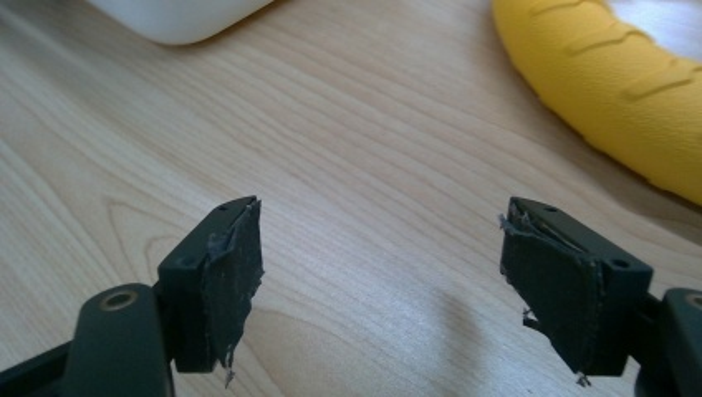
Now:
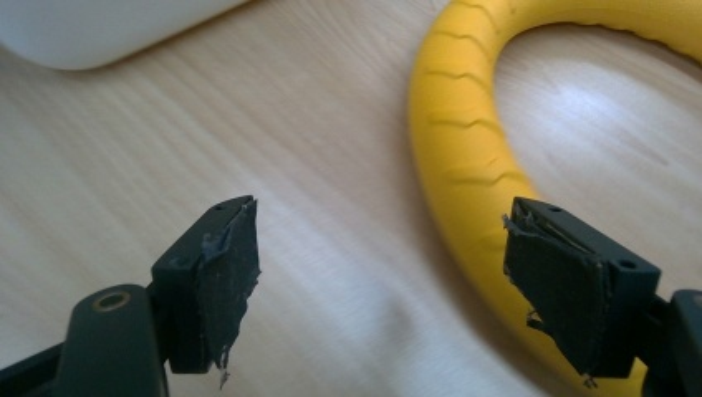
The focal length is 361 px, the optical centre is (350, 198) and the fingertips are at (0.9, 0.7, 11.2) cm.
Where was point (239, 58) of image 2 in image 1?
[322, 19]
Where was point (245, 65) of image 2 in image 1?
[330, 23]
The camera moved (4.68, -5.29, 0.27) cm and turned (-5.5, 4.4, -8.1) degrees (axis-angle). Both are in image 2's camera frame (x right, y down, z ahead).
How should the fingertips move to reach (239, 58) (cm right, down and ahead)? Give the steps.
In image 1: (322, 19)
Lens distortion: small
Without the rotation = (322, 19) rotated by (5.5, -4.4, 8.1) degrees = (321, -32)
Parallax in y = -32 - 58 = -90 px
Pixels from centre = -32 - 198 = -230 px
Depth = (focal length * move down - pixels from centre * move ahead) / parallax = (361 * (-5.29) - (-230) * 0.27) / (-90) = (-1909.69 - (-62.1)) / (-90) = -1847.59 / (-90) = 20.5 cm
Right of the camera = (x - centre x) * depth / focal length = (239 - 350) * 20.5 / 361 = -6.3 cm
Down from the camera = (y - centre y) * depth / focal length = (58 - 198) * 20.5 / 361 = -8.0 cm
From the fingertips = (right, down, depth) - fingertips = (-6.3, -8.0, 20.5) - (0.9, 0.7, 11.2) = (-7.2, -8.7, 9.3) cm
Between the fingers? no
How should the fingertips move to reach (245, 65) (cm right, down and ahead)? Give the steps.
In image 1: (330, 23)
Lens distortion: small
Without the rotation = (330, 23) rotated by (5.5, -4.4, 8.1) degrees = (329, -26)
Parallax in y = -26 - 65 = -91 px
Pixels from centre = -26 - 198 = -224 px
Depth = (focal length * move down - pixels from centre * move ahead) / parallax = (361 * (-5.29) - (-224) * 0.27) / (-91) = (-1909.69 - (-60.48)) / (-91) = -1849.21 / (-91) = 20.3 cm
Right of the camera = (x - centre x) * depth / focal length = (245 - 350) * 20.3 / 361 = -5.9 cm
Down from the camera = (y - centre y) * depth / focal length = (65 - 198) * 20.3 / 361 = -7.5 cm
From the fingertips = (right, down, depth) - fingertips = (-5.9, -7.5, 20.3) - (0.9, 0.7, 11.2) = (-6.8, -8.2, 9.1) cm
Between the fingers? no
